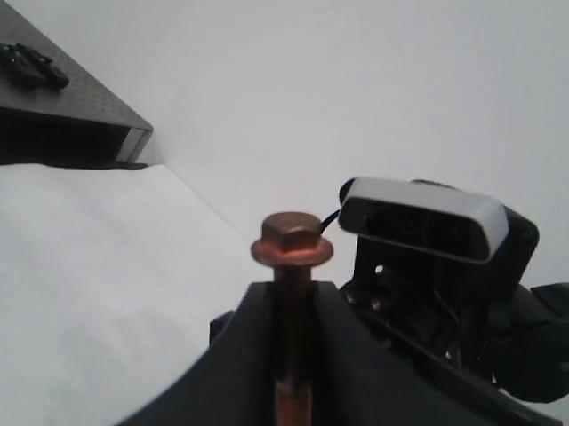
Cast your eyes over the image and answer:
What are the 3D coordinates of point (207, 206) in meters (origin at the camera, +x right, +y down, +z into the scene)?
(-0.144, 0.023, 0.813)

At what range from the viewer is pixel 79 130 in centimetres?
68.7

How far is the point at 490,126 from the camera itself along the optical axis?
661 mm

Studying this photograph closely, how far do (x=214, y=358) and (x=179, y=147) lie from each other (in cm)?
79.4

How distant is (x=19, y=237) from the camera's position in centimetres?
45.1

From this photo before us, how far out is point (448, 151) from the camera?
68.2 centimetres

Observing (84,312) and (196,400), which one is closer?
(196,400)

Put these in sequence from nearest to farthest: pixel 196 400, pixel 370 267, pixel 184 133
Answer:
pixel 196 400, pixel 370 267, pixel 184 133

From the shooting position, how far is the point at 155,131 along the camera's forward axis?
85.6 centimetres

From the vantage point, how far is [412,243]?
18.9 centimetres

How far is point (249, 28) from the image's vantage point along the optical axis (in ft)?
2.527

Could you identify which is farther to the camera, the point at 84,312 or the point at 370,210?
the point at 84,312

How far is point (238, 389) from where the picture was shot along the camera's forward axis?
0.069 m

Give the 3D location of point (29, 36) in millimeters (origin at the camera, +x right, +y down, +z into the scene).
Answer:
(-487, -301, 846)

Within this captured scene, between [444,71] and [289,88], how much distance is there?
9.79 inches

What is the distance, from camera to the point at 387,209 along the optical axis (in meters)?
0.195

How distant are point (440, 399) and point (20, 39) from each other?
3.077 ft

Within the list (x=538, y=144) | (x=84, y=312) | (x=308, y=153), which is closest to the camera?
(x=84, y=312)

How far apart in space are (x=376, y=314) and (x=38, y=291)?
34.2 cm

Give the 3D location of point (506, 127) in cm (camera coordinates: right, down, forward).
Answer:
(32.7, -9.9, 65.5)

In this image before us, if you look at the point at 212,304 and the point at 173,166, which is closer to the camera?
the point at 212,304

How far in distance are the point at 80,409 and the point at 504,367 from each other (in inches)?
11.74

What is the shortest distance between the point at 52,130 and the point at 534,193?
709 mm
